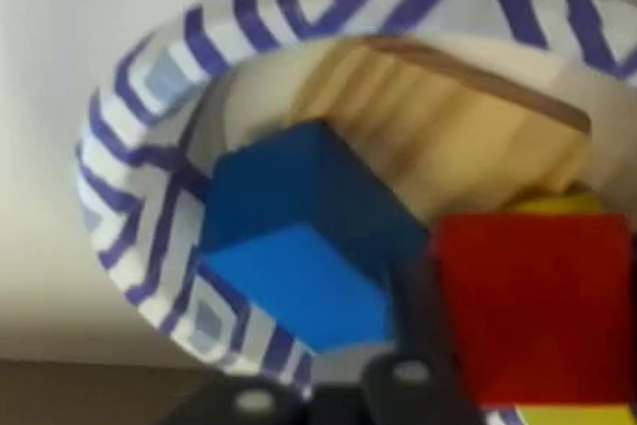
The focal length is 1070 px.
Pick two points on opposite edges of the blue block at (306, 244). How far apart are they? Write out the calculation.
True size ~ 3.8 cm
Endpoints: (259, 306), (366, 167)
Apparent size = sqrt((366 - 259)**2 + (306 - 167)**2) = 175 px
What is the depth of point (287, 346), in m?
0.26
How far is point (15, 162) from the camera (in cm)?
27.1
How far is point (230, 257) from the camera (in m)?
0.21
